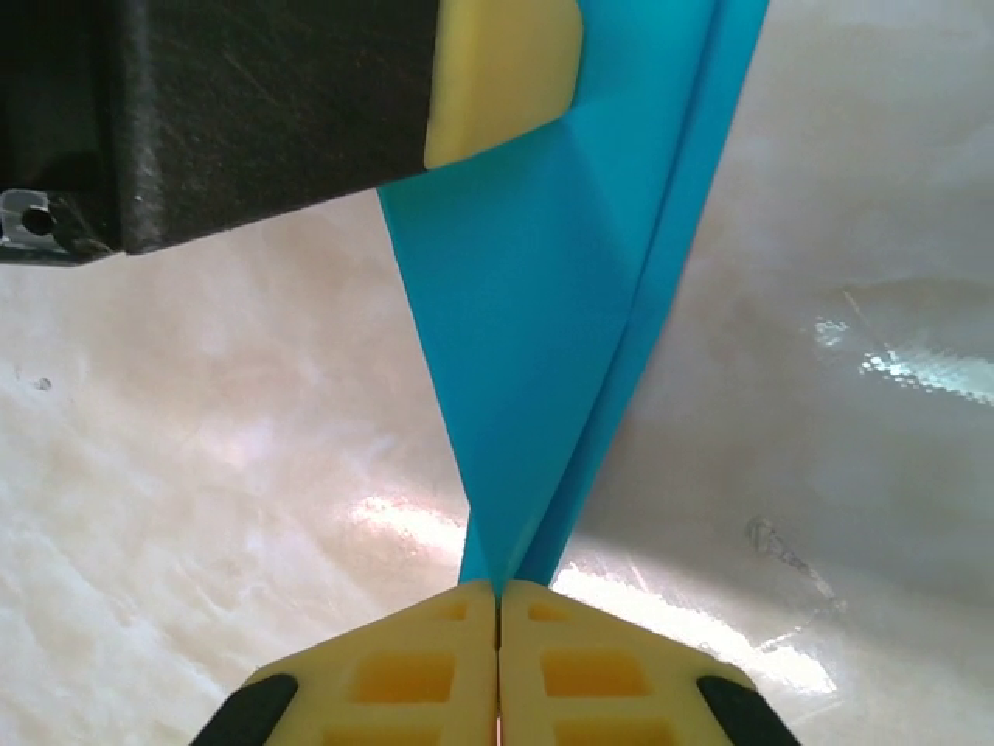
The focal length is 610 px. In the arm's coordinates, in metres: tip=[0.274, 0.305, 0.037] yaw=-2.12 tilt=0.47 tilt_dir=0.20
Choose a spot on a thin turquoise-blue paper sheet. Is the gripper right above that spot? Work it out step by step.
Thin turquoise-blue paper sheet: at (544, 247)
Spot straight below the gripper: (543, 548)
Offset right in the image ≈ 0.001 m
Offset up in the image ≈ 0.056 m
Image right, in the arm's axes = (cos(yaw), sin(yaw)) = (cos(-2.12), sin(-2.12)) = (-0.522, -0.853)
Image up, in the arm's axes = (-sin(yaw), cos(yaw)) = (0.853, -0.522)
Move = offset right * image right + offset up * image up = 0.001 * (-0.522, -0.853) + 0.056 * (0.853, -0.522) = (0.047, -0.030) m
Target = tip + move = (0.274, 0.305) + (0.047, -0.030) = (0.321, 0.275) m
Distance to move = sqrt(0.047^2 + (-0.030)^2) = 0.056 m
Lined up (within 0.02 m)? 0.056 >= 0.02, so no
